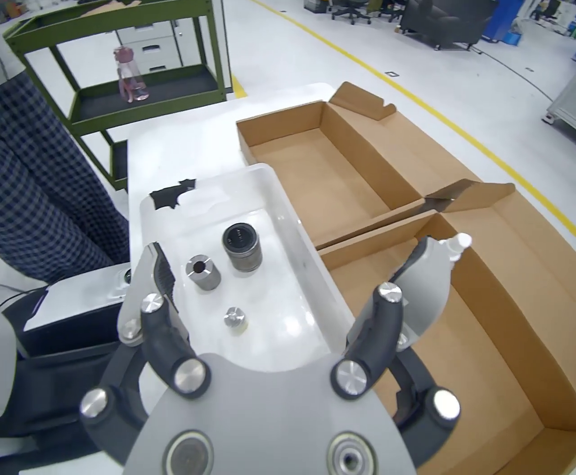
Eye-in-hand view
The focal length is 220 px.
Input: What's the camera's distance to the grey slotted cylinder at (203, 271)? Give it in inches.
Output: 11.6 inches
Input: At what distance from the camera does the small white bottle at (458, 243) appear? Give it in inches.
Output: 8.1 inches
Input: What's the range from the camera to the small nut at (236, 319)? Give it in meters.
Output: 0.270 meters
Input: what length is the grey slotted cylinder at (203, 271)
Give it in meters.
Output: 0.058 meters
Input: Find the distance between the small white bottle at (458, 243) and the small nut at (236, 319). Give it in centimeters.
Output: 26.3 centimeters
